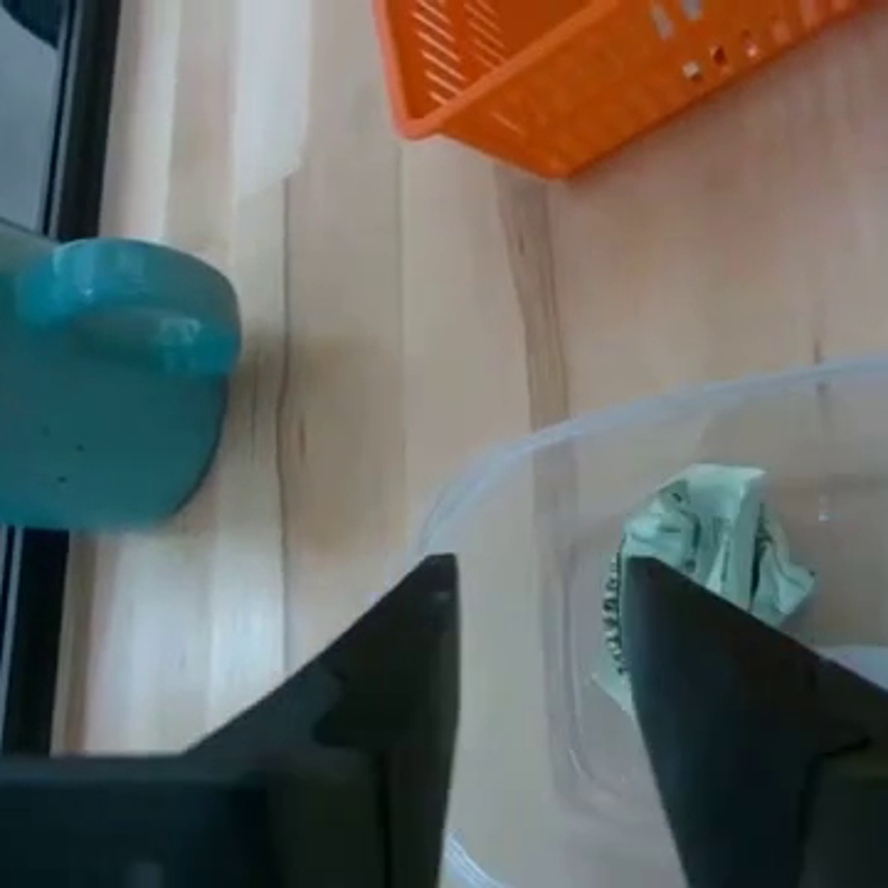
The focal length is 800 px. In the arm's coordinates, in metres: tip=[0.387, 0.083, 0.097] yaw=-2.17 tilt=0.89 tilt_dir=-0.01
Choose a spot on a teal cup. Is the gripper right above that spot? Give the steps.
Teal cup: at (28, 361)
Going straight down, the gripper lands at: (743, 651)
Error right in the image ≈ -0.170 m
Error up in the image ≈ 0.085 m
Image right, in the arm's axes = (cos(yaw), sin(yaw)) = (cos(-2.17), sin(-2.17)) = (-0.564, -0.826)
Image up, in the arm's axes = (-sin(yaw), cos(yaw)) = (0.826, -0.564)
Move = error right × image right + error up × image up = -0.170 × (-0.564, -0.826) + 0.085 × (0.826, -0.564) = (0.166, 0.092) m
New position = tip + move = (0.387, 0.083) + (0.166, 0.092) = (0.553, 0.175) m
Length of the move = √(0.166² + 0.092²) = 0.190 m
Lined up (within 0.02 m)? 0.190 ≥ 0.02, so no
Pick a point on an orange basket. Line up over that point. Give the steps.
Orange basket: at (543, 77)
Going straight down, the gripper lands at: (743, 651)
Error right in the image ≈ -0.012 m
Error up in the image ≈ 0.122 m
Image right, in the arm's axes = (cos(yaw), sin(yaw)) = (cos(-2.17), sin(-2.17)) = (-0.564, -0.826)
Image up, in the arm's axes = (-sin(yaw), cos(yaw)) = (0.826, -0.564)
Move = error right × image right + error up × image up = -0.012 × (-0.564, -0.826) + 0.122 × (0.826, -0.564) = (0.108, -0.059) m
New position = tip + move = (0.387, 0.083) + (0.108, -0.059) = (0.495, 0.024) m
Length of the move = √(0.108² + (-0.059)²) = 0.123 m
Lined up already (within 0.02 m)? 0.123 ≥ 0.02, so no
